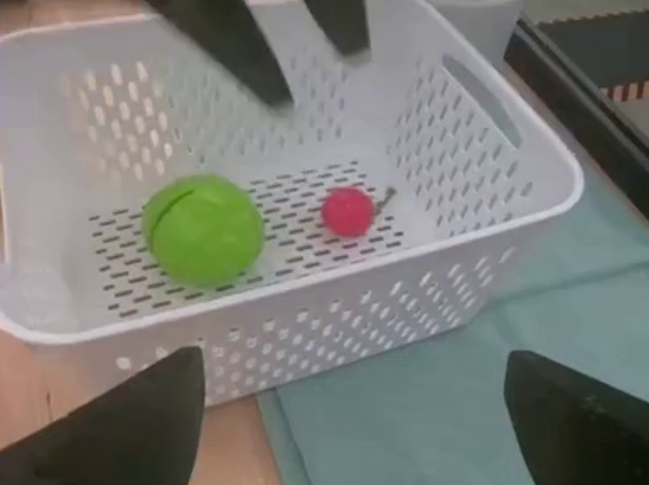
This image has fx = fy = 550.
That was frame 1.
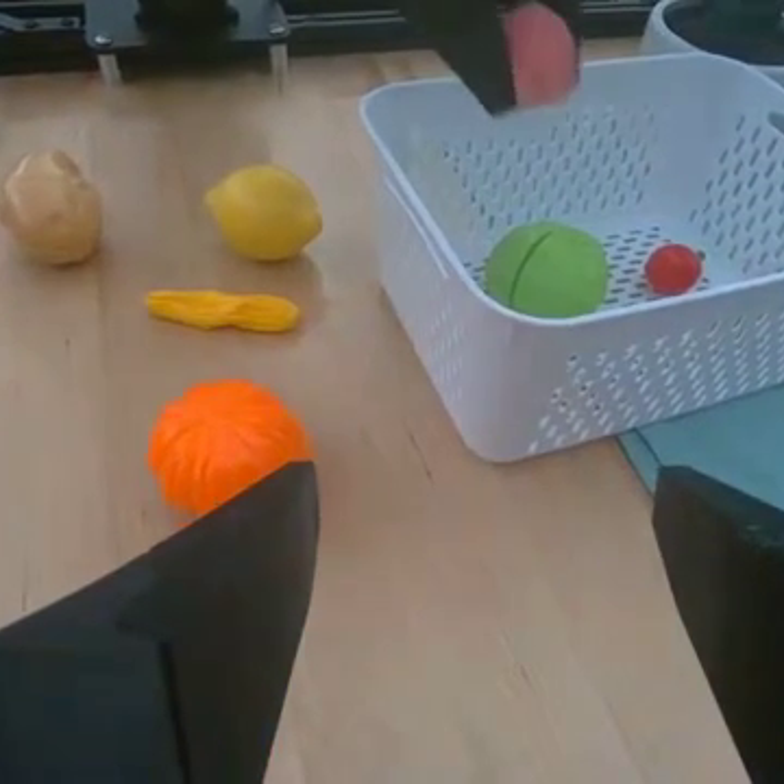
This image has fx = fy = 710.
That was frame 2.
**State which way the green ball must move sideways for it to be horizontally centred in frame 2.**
left

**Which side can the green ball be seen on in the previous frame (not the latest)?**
left

